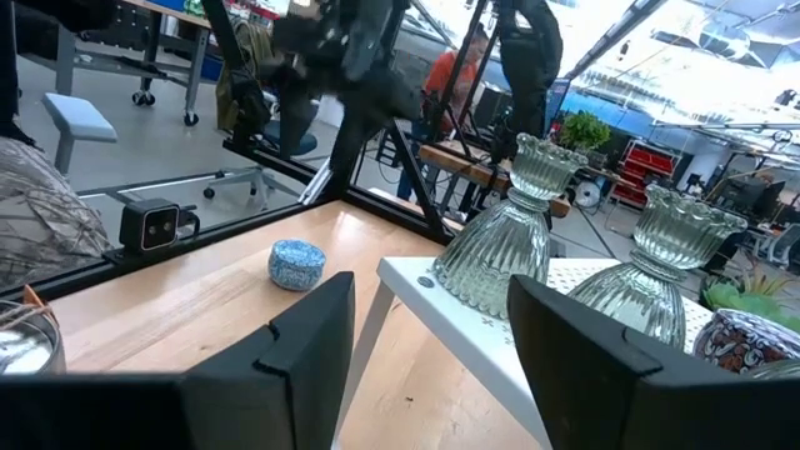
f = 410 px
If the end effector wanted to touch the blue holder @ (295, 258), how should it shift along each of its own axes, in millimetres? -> Left 124 mm, down 136 mm, forward 308 mm
